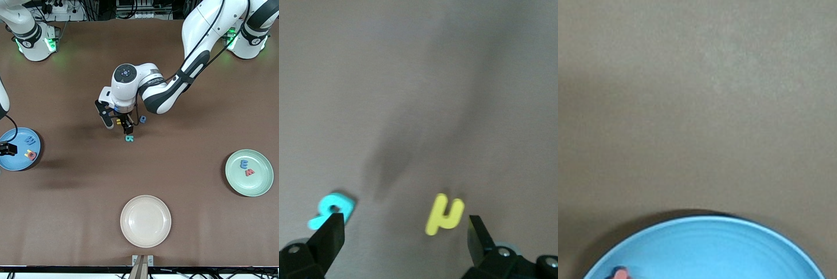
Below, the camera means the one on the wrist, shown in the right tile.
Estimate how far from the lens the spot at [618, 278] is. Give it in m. 0.342 m.
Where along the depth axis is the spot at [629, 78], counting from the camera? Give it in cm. 34.4 cm.
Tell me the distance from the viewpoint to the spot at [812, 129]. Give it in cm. 36.1 cm.
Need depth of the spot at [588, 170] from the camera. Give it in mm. 347 mm.
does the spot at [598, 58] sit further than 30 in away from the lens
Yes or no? No.
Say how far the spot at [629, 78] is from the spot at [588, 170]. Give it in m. 0.067 m.
